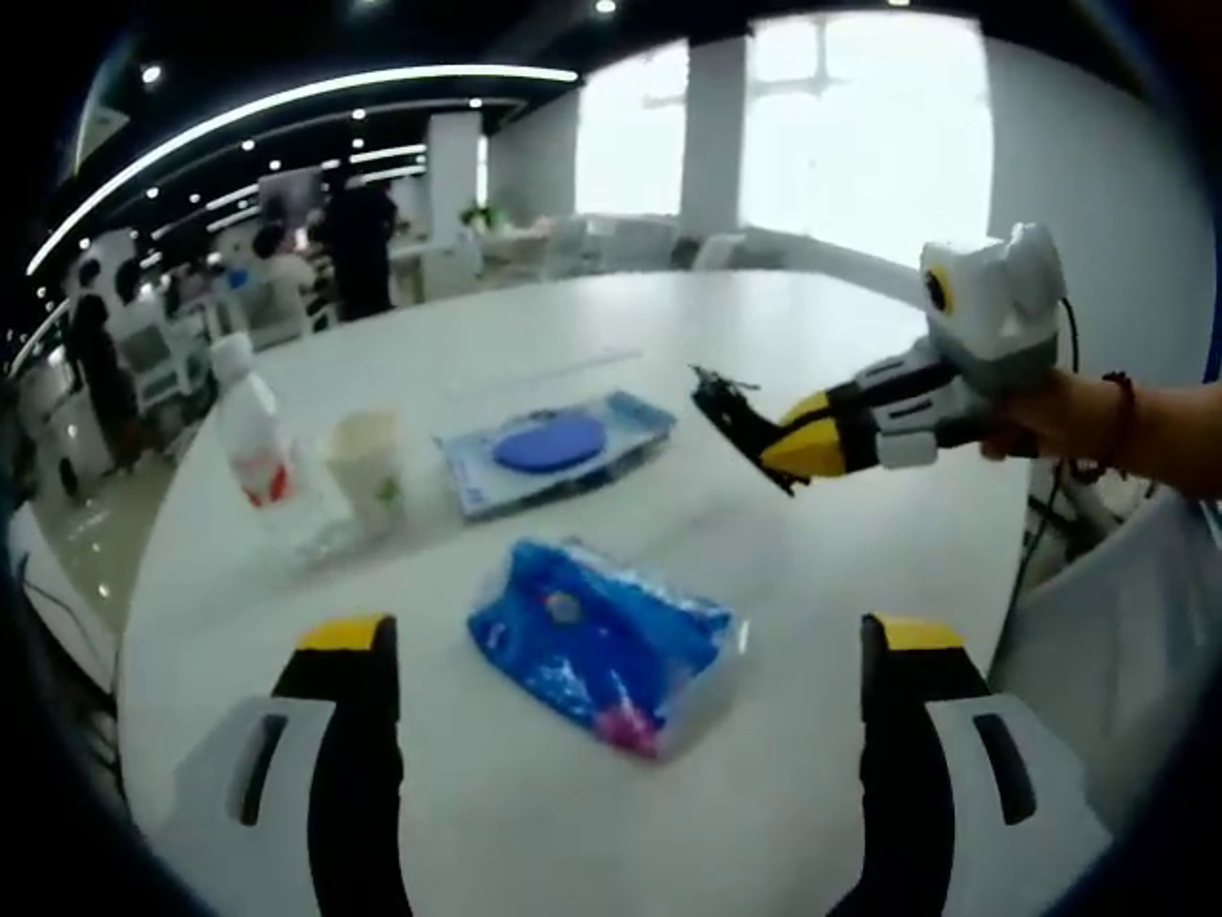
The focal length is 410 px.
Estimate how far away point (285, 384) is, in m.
0.509
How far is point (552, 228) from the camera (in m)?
2.448
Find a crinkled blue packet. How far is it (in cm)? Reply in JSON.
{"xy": [602, 640], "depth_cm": 18.9}
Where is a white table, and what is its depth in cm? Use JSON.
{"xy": [841, 631], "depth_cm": 21.5}
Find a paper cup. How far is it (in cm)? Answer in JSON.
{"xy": [369, 465], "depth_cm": 23.4}
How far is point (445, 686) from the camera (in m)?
0.180
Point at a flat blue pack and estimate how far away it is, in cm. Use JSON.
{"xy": [554, 449], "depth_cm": 35.7}
